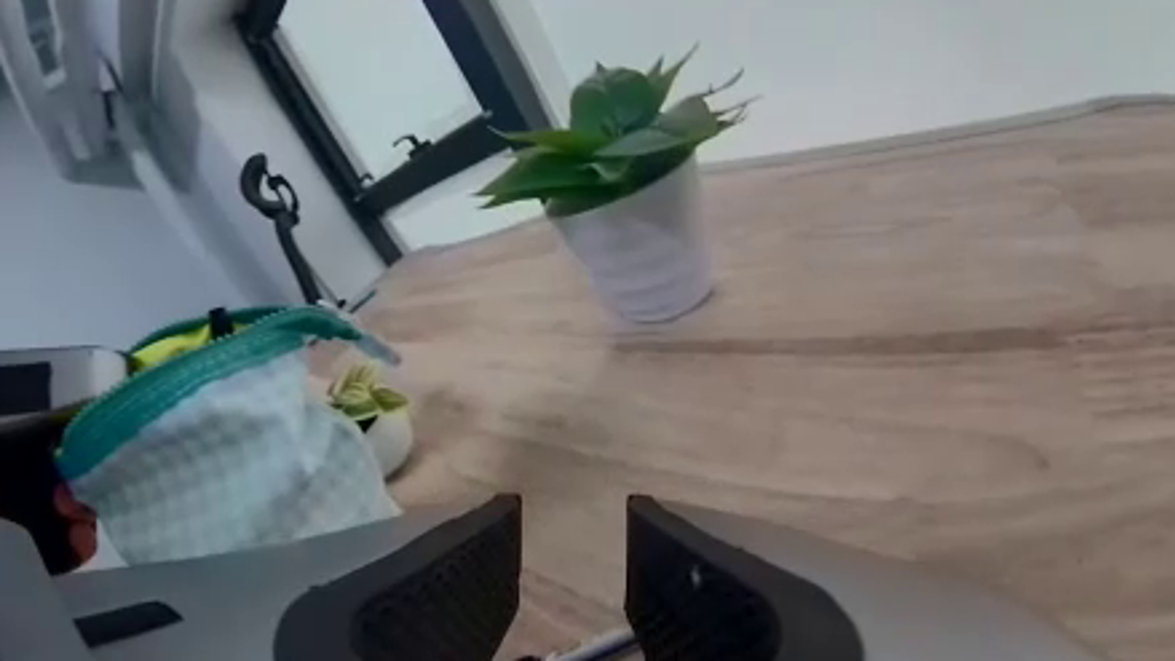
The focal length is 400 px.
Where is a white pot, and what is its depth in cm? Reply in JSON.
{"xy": [643, 252], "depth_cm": 23.2}
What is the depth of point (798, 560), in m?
0.069
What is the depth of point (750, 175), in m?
0.397
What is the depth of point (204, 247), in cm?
145.0
